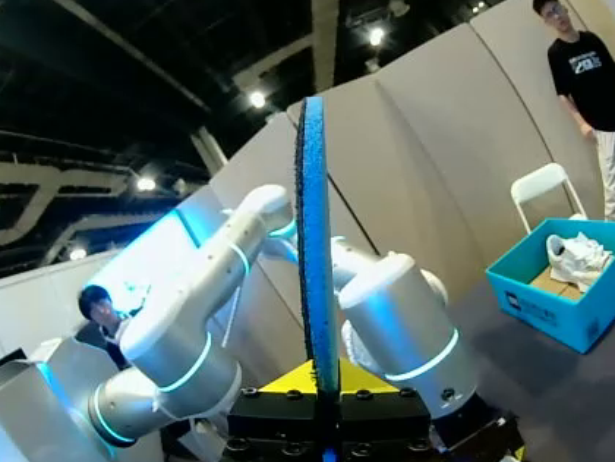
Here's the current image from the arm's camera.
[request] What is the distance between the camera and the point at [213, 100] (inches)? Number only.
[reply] 203.4
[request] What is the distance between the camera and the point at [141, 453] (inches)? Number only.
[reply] 16.5
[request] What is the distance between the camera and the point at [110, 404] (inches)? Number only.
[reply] 14.8
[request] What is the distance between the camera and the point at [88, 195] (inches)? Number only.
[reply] 182.6
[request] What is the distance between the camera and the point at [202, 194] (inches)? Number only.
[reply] 83.4
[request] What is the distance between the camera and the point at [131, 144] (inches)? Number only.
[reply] 188.7
